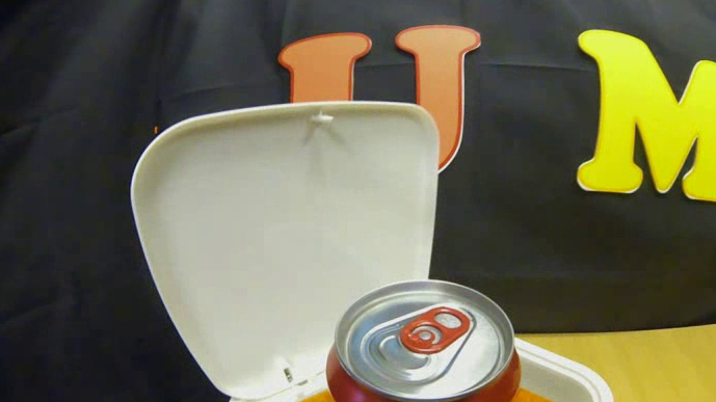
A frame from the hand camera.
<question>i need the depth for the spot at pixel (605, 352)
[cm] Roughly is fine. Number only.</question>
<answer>43</answer>
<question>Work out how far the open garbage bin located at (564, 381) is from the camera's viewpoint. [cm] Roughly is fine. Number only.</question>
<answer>16</answer>
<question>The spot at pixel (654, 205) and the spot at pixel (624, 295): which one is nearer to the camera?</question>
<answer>spot at pixel (654, 205)</answer>
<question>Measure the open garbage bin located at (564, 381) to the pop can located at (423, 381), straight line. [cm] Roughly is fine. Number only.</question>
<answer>16</answer>
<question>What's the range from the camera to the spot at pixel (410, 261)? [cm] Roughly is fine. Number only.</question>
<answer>24</answer>
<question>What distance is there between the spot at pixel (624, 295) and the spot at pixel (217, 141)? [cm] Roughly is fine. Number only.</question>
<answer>65</answer>
